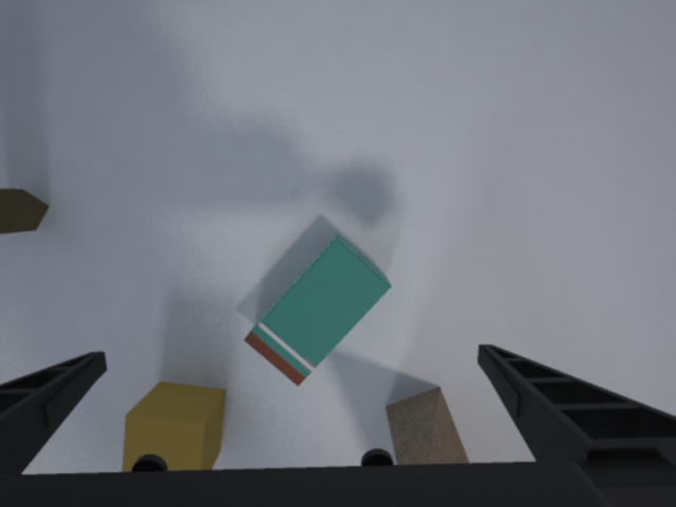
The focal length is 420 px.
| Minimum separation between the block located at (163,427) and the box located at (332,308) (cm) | 3.4 |
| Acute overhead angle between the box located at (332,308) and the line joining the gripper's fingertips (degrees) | 47 |
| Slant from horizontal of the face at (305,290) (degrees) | 0 |
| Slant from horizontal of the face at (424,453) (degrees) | 90 |
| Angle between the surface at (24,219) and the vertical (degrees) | 0 |
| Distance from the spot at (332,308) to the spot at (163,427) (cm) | 8.6 |
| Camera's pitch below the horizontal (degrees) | 83 |
